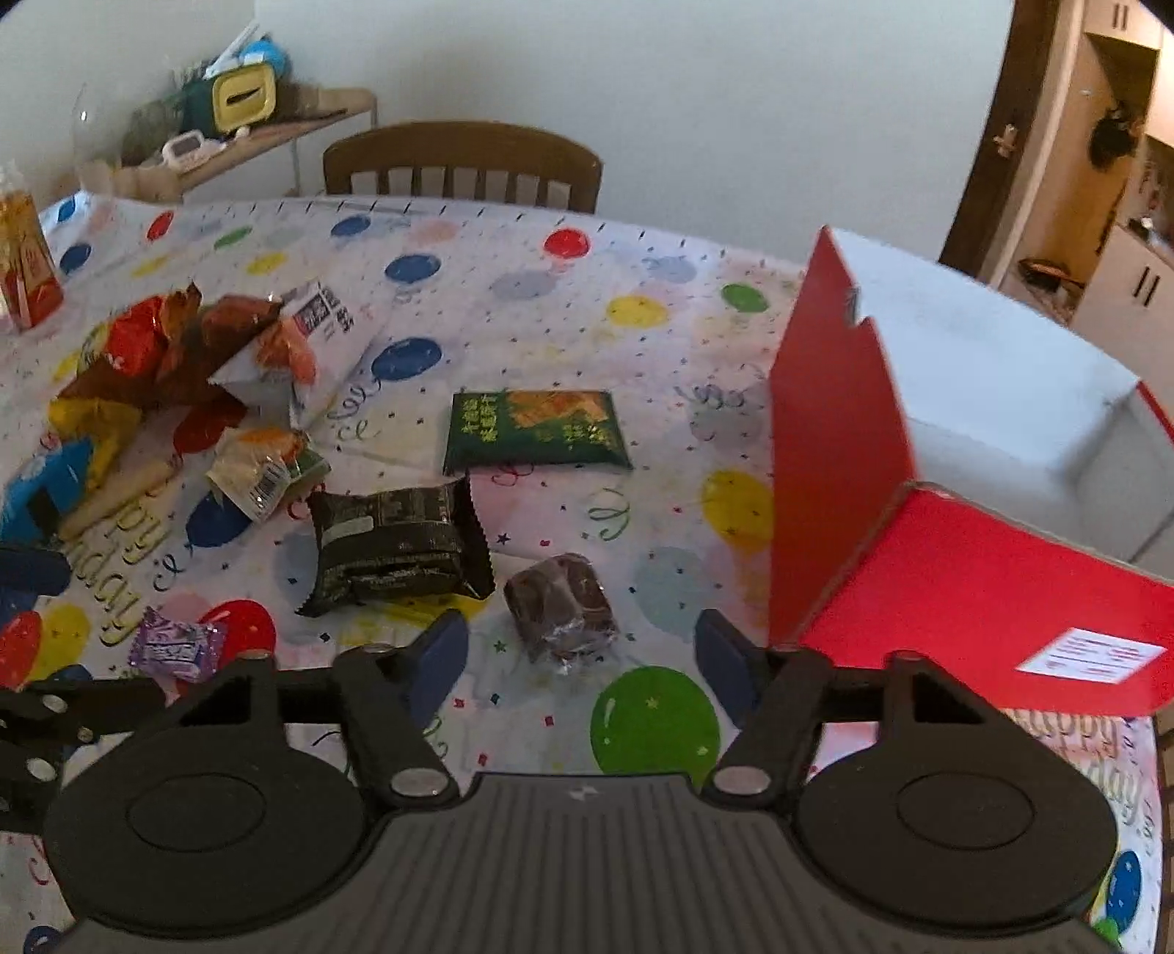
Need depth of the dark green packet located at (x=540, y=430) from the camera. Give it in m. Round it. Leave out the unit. 0.25
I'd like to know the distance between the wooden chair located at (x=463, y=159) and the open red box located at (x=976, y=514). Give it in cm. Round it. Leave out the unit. 82
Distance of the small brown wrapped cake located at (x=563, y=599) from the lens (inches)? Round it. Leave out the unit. 7
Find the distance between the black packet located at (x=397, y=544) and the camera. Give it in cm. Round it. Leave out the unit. 19
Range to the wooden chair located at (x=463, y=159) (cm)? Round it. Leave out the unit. 70
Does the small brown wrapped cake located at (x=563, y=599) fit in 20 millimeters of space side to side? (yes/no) no
